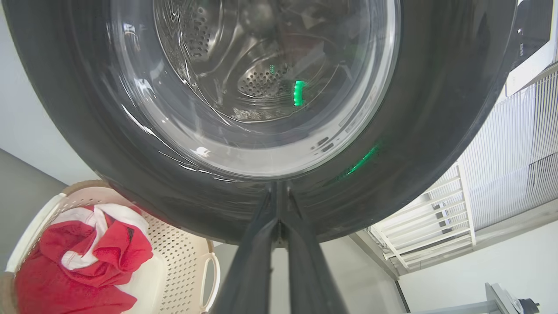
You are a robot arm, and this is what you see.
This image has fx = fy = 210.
Seen from the camera, pixel (74, 211) lies at a depth of 326 millimetres.
The camera is separated from pixel (70, 156) by 391 millimetres.
Depth comparison of pixel (103, 231) and pixel (182, 240): the farther is pixel (182, 240).
In this photo, of pixel (132, 278) and pixel (74, 261), the more distant one is pixel (132, 278).
Pixel (143, 250) lies at roughly 332 millimetres from the camera.
